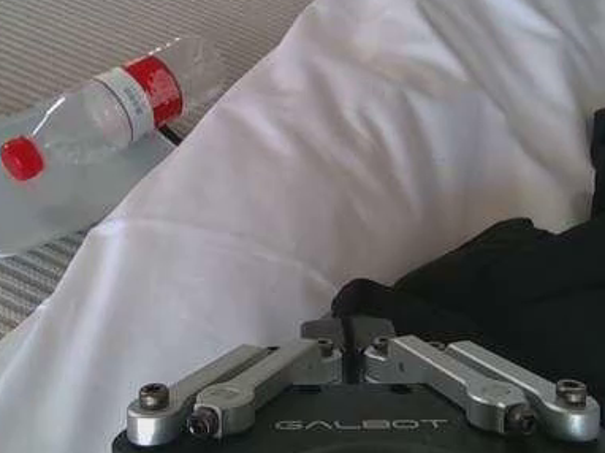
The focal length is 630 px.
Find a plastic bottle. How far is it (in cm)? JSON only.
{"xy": [108, 108], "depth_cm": 50.0}
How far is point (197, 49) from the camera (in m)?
0.567
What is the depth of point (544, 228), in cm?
34.3
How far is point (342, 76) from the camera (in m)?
0.383
